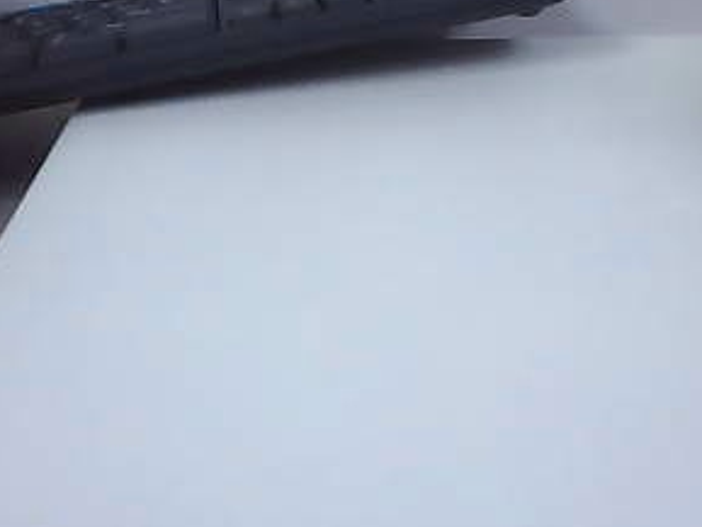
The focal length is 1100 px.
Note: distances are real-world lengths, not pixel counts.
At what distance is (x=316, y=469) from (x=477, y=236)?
114 millimetres

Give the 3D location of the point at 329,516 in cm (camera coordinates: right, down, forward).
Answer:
(-0.5, 5.6, 24.9)

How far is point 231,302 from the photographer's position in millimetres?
323

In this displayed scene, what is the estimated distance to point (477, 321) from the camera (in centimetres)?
31.0

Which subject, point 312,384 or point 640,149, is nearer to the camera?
point 312,384

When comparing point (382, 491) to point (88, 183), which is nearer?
point (382, 491)

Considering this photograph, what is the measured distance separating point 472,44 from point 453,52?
0.45 inches

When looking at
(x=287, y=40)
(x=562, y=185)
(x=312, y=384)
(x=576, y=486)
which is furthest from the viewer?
(x=287, y=40)

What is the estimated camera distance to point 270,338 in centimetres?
30.7

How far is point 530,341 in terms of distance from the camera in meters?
0.30

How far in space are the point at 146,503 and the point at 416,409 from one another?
69 mm

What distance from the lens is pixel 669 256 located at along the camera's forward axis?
13.20 inches

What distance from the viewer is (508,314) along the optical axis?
31.2 centimetres

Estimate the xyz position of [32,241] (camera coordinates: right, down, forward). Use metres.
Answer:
(-0.101, -0.007, 0.358)

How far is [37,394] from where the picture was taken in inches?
11.43

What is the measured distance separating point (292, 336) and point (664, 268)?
114 mm

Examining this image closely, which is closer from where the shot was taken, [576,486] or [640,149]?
[576,486]

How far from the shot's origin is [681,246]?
0.34 m

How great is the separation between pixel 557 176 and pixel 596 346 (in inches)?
3.90

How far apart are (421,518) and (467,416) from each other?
0.120ft

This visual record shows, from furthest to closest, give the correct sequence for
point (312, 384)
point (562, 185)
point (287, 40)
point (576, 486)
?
1. point (287, 40)
2. point (562, 185)
3. point (312, 384)
4. point (576, 486)

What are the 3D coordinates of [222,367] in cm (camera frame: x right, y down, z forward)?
(-3.4, 2.8, 29.7)

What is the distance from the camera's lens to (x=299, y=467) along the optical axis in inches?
10.35
